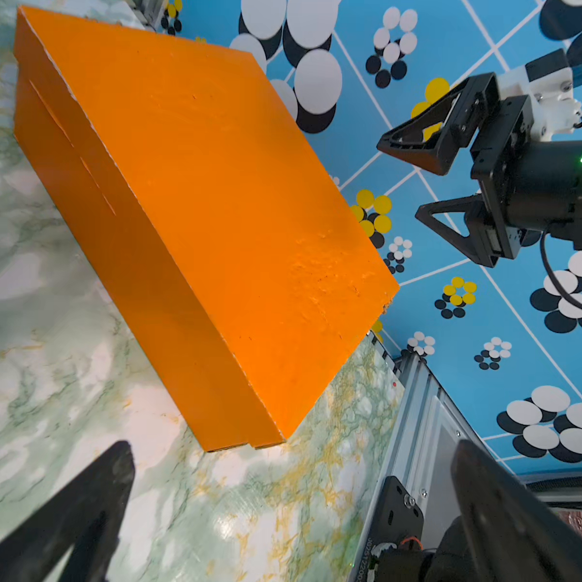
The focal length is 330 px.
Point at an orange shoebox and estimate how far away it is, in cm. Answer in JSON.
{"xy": [234, 257], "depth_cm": 26.2}
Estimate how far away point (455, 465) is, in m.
0.095
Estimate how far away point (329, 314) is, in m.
0.305
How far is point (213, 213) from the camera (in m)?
0.267
